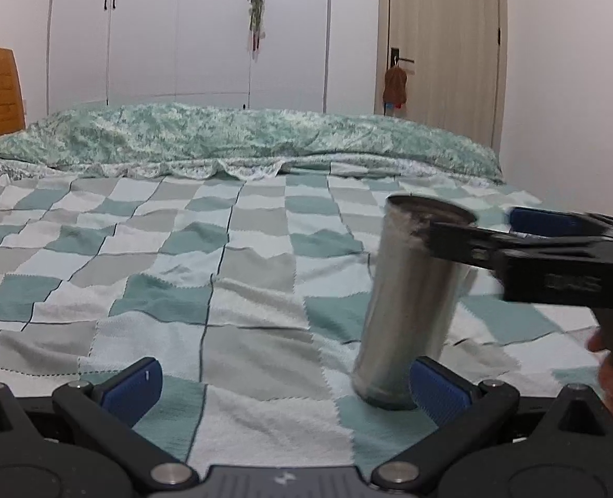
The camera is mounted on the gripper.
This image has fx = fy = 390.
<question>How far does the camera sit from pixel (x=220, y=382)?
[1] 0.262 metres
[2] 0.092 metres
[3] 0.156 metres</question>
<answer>[1]</answer>
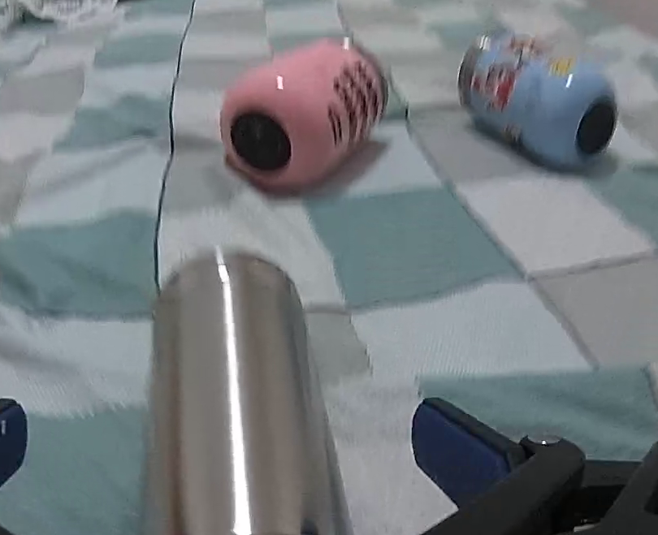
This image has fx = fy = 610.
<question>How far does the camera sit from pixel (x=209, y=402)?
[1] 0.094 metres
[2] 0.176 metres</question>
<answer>[2]</answer>
